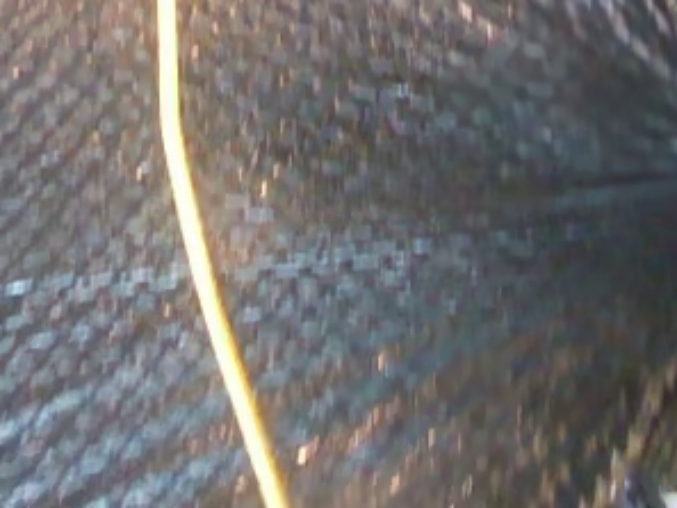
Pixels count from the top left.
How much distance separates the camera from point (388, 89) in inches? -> approx. 17.6 inches
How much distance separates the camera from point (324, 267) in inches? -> approx. 17.3 inches
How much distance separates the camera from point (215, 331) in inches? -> approx. 17.0 inches
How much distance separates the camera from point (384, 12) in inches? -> approx. 17.6 inches
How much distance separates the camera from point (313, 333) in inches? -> approx. 17.2 inches
